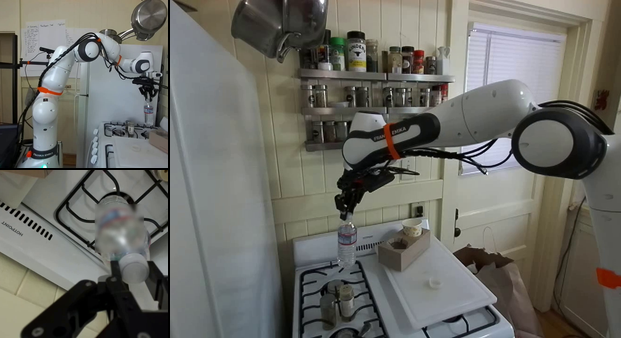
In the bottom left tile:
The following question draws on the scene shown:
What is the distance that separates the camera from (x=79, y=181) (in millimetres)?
382

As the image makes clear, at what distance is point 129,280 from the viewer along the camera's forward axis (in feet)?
0.505

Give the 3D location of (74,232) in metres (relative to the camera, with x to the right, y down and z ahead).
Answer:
(-0.024, -0.058, 0.466)

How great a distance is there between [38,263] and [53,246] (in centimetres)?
5.8

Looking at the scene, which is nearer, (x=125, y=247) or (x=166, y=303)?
(x=166, y=303)

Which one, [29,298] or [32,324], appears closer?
[32,324]

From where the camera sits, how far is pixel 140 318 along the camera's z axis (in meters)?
0.077

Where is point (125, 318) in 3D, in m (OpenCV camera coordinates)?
(0.019, 0.030, 0.078)

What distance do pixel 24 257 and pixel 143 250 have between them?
29.1 centimetres

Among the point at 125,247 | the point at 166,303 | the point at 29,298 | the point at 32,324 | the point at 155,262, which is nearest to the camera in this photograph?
the point at 32,324

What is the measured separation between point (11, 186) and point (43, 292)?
23.5 centimetres

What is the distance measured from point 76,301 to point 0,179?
1.133 feet

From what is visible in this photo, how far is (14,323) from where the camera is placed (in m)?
0.310

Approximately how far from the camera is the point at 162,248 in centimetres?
49.9

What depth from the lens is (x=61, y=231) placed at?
459mm

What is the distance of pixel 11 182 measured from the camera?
0.356 metres

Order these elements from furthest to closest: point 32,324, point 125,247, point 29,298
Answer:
point 29,298 → point 125,247 → point 32,324

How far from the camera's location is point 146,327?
71 millimetres

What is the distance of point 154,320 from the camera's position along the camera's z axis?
3.38 inches

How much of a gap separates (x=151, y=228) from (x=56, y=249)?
25.6 cm

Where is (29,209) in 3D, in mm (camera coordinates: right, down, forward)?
(-130, -109, 430)
